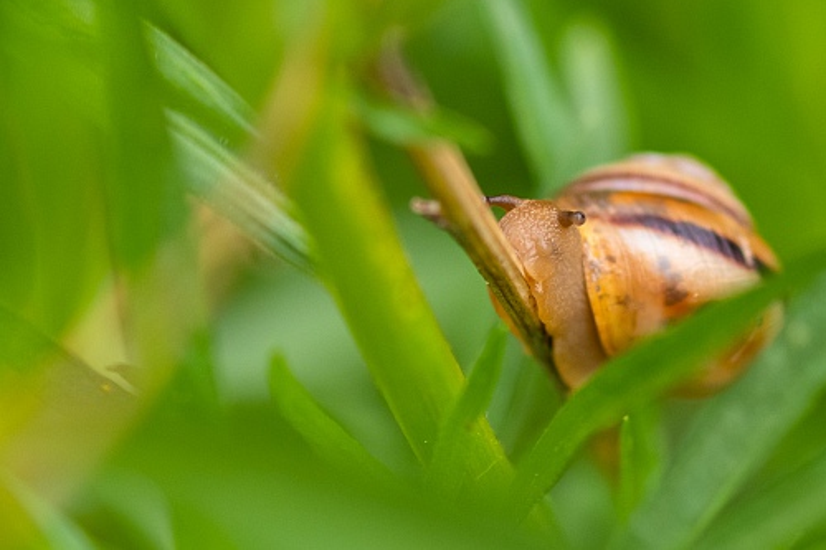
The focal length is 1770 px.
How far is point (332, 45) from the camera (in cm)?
10.4
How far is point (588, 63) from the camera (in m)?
0.176
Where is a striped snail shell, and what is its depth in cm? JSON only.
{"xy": [638, 260], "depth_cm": 13.6}
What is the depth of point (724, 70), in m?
0.206
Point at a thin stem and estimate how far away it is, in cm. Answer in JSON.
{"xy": [469, 213], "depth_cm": 11.0}
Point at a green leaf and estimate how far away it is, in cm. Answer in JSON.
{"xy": [638, 384], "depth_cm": 10.9}
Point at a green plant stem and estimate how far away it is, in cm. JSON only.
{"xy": [380, 288], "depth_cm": 10.5}
